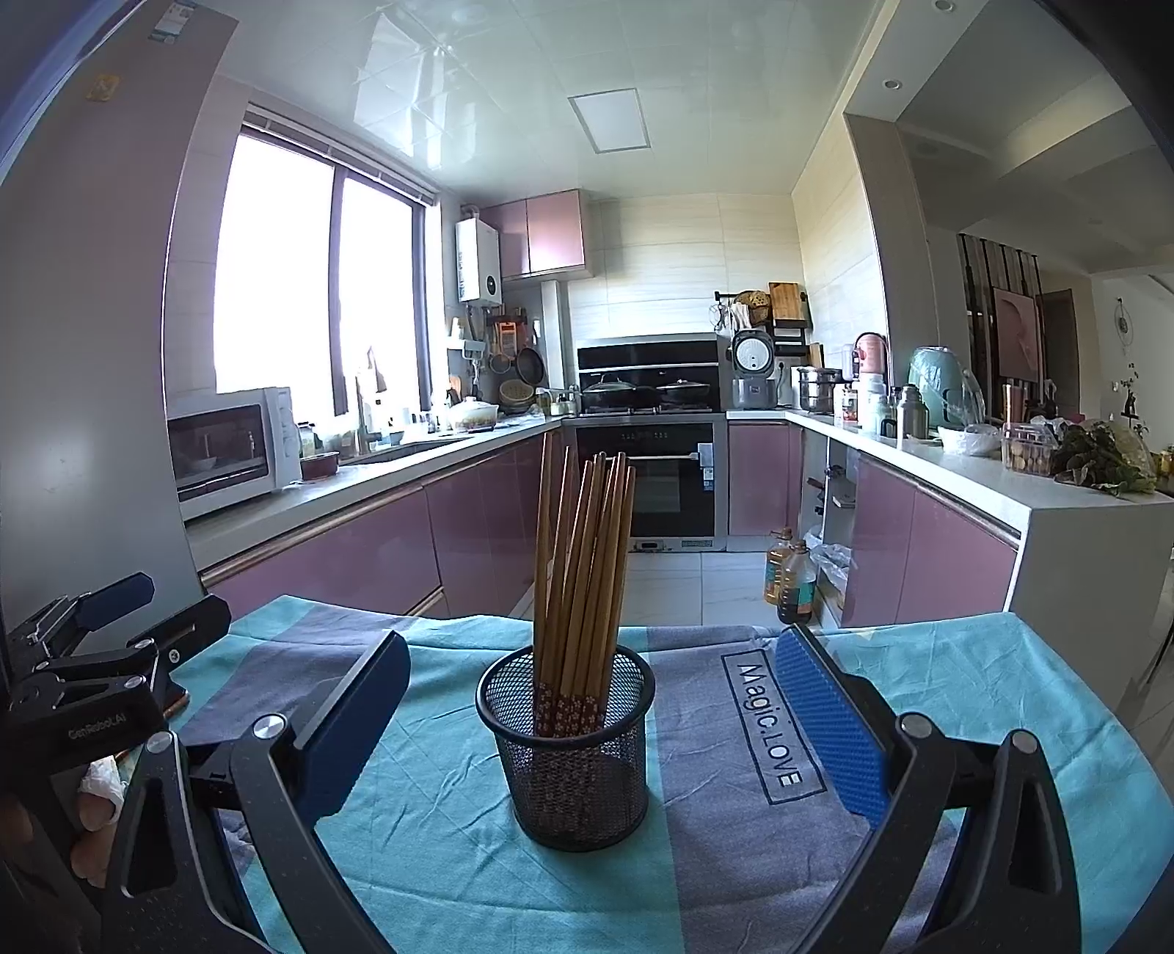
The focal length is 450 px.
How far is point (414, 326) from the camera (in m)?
2.212
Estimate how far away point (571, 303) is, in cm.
276.2
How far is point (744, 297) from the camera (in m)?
2.465
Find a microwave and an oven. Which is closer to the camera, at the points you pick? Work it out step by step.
Microwave: pixel (234, 445), depth ~ 73.7 cm
Oven: pixel (674, 452), depth ~ 236.4 cm
Depths: 73.7 < 236.4
Answer: microwave
